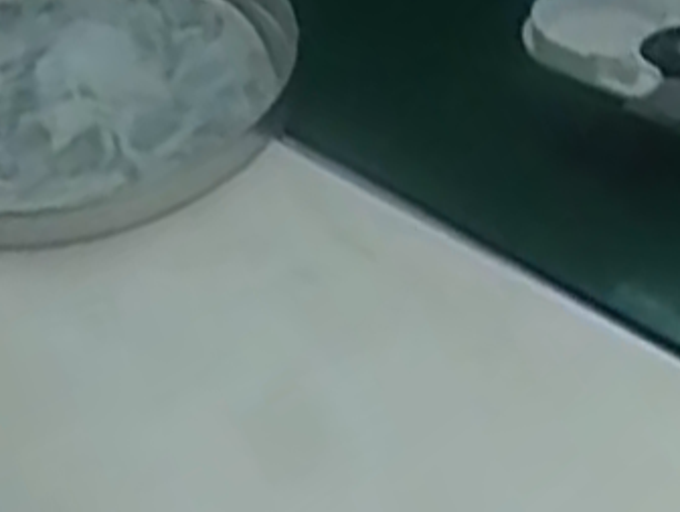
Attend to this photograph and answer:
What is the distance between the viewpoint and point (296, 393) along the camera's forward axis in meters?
0.328

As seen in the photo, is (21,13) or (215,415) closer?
(215,415)

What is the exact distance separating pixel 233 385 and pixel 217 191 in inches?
2.75

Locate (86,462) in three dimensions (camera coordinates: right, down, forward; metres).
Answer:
(-0.054, 0.044, 0.329)

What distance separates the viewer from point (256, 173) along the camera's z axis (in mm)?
390

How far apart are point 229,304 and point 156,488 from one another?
50 millimetres

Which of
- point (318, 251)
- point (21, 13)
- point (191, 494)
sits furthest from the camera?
point (21, 13)

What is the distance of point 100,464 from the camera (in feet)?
1.075

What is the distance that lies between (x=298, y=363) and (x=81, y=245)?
2.86 inches

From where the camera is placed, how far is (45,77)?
16.77 inches

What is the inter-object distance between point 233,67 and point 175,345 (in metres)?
0.110

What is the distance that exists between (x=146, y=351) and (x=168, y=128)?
8.1 centimetres

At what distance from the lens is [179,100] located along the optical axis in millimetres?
417

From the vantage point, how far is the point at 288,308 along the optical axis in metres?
0.346

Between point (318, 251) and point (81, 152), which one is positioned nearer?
point (318, 251)

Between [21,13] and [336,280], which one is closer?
[336,280]

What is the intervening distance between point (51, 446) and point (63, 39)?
0.149 meters

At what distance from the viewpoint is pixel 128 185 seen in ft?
1.272

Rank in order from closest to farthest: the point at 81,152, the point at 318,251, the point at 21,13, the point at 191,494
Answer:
the point at 191,494, the point at 318,251, the point at 81,152, the point at 21,13

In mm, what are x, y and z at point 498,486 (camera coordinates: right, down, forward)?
(32, 46, 305)

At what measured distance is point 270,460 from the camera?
0.319 m

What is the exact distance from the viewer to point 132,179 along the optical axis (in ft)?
1.280

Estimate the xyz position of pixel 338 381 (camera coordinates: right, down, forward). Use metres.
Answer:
(0.000, 0.027, 0.328)
